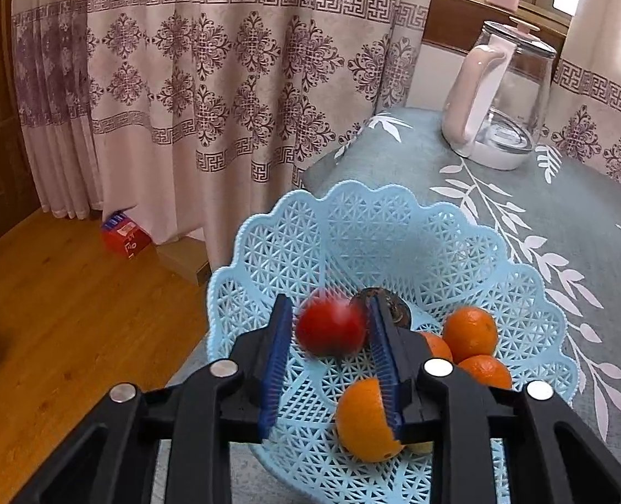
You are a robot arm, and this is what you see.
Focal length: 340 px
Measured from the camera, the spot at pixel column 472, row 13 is 46 cm away.
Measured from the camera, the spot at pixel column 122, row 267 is 112 cm away.
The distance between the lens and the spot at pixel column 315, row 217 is 22 cm.
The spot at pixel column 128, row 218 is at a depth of 118 cm.
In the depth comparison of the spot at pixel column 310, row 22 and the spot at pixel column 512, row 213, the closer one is the spot at pixel column 512, row 213.
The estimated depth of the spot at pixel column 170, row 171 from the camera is 94 cm.
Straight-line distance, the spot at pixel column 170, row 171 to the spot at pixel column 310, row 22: 61 cm.
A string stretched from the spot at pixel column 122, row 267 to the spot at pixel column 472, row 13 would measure 130 cm.
